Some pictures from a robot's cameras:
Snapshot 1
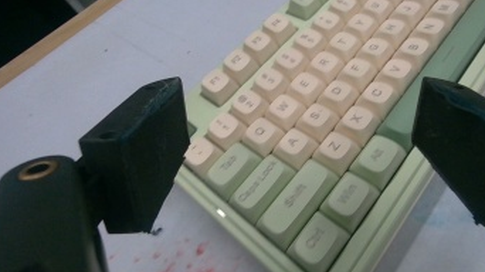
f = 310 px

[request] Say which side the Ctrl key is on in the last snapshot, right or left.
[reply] Right.
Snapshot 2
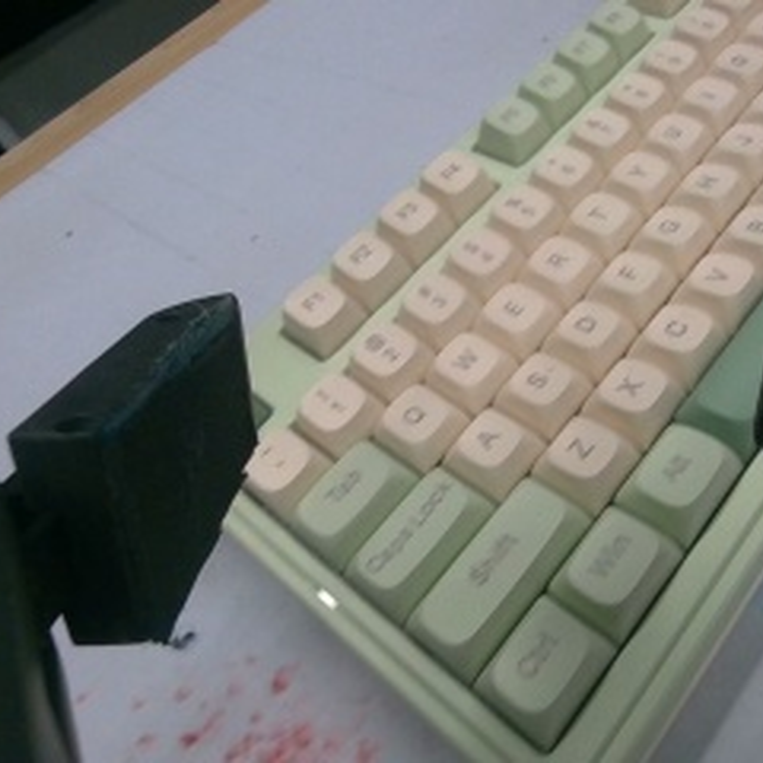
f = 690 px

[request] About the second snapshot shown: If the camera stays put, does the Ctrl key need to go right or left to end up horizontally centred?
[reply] Left.
